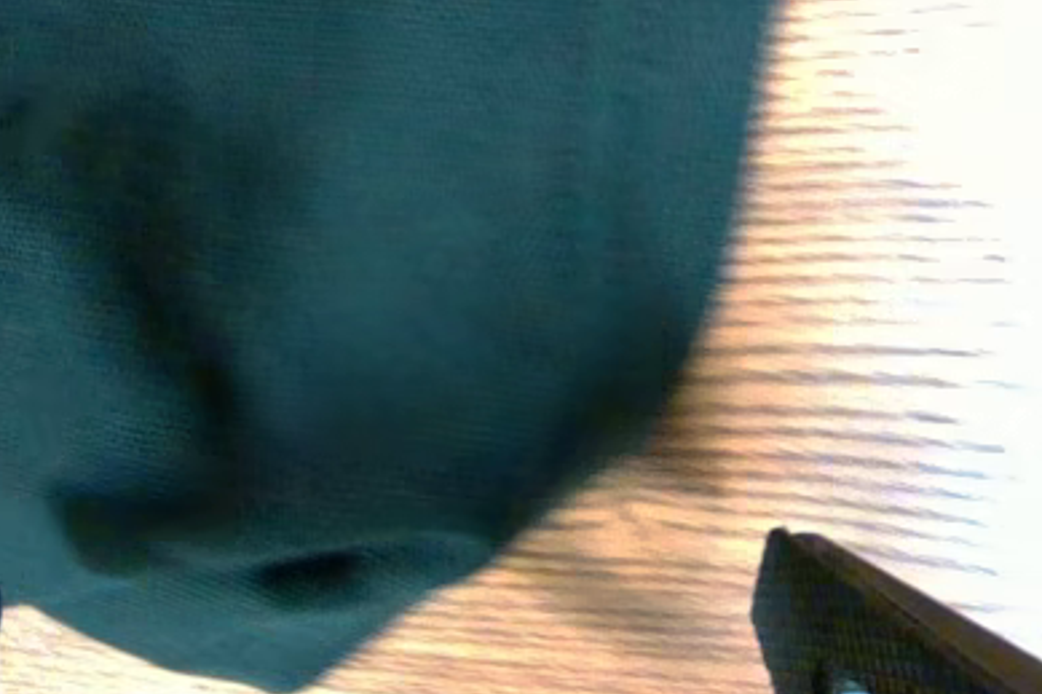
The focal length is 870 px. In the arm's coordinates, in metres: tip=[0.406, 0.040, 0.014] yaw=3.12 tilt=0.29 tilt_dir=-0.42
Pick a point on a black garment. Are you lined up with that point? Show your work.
Black garment: at (145, 105)
Going straight down, the gripper lands at: (441, 458)
Error right in the picture ~ -0.039 m
Error up in the picture ~ 0.045 m
Picture right, in the arm's axes = (cos(yaw), sin(yaw)) = (cos(3.12), sin(3.12)) = (-1.000, 0.022)
Picture up, in the arm's axes = (-sin(yaw), cos(yaw)) = (-0.022, -1.000)
Move = error right * picture right + error up * picture up = -0.039 * (-1.000, 0.022) + 0.045 * (-0.022, -1.000) = (0.038, -0.046) m
Target = tip + move = (0.406, 0.040) + (0.038, -0.046) = (0.444, -0.006) m
Distance to move = sqrt(0.038**2 + (-0.046)**2) = 0.060 m
Lined up (within 0.02 m)? 0.060 >= 0.02, so no
